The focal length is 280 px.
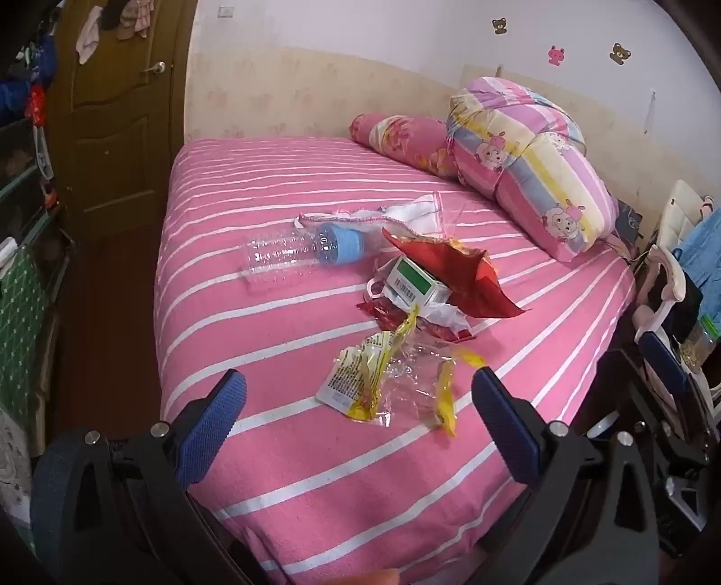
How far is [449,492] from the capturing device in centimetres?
19.9

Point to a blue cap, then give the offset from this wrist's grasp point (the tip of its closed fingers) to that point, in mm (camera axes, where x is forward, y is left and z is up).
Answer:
(348,245), offset (231, 13, 98)

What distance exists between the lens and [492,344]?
1.083 feet

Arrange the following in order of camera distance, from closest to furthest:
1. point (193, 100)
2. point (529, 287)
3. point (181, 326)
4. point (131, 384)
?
point (181, 326), point (529, 287), point (131, 384), point (193, 100)

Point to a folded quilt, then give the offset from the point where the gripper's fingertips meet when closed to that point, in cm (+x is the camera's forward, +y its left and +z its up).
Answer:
[532,162], offset (46.1, -47.7, 39.5)

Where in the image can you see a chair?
(673, 213)

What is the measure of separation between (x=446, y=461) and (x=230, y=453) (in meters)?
0.191

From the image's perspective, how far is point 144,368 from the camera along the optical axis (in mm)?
769

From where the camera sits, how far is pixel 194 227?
421 mm

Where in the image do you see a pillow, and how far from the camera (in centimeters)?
(406, 135), 94.8 centimeters

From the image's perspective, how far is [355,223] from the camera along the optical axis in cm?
34.9

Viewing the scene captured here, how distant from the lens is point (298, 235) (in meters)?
0.361

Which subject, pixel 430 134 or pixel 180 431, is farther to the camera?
pixel 430 134

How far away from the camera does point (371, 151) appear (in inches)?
44.33

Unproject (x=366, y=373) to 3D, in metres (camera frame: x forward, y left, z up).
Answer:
(0.226, -0.007, -0.066)

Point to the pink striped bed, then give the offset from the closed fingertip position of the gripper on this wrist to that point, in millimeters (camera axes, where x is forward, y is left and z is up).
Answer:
(280, 473), offset (50, 61, -107)

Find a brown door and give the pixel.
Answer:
[113, 113]

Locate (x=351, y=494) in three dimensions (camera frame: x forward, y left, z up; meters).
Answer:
(0.181, 0.005, -0.161)

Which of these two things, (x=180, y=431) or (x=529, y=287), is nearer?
(x=180, y=431)

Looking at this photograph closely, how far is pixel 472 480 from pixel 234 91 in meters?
1.778

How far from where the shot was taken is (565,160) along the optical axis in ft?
1.760

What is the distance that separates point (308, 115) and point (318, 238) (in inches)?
60.16

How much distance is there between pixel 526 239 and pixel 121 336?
4.899 feet
